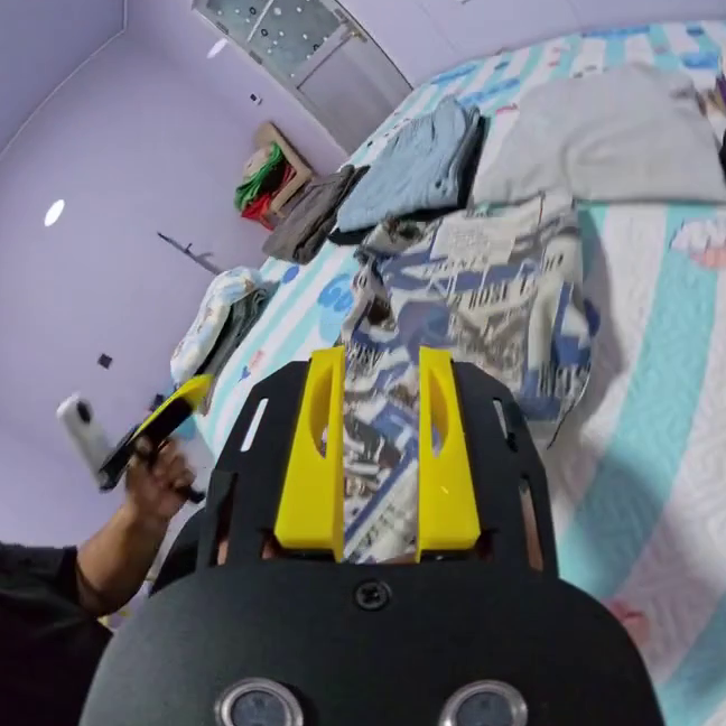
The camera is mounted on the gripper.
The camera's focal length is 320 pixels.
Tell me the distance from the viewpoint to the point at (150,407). 2.34 metres.
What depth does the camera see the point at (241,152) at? 2.19 metres.
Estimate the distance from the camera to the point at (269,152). 2.08 metres.
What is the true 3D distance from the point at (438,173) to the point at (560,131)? 0.21 metres.
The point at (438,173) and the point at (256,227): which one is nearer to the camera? The point at (438,173).
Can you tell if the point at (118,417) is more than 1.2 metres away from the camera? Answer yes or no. Yes.
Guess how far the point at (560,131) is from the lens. 0.31 metres.
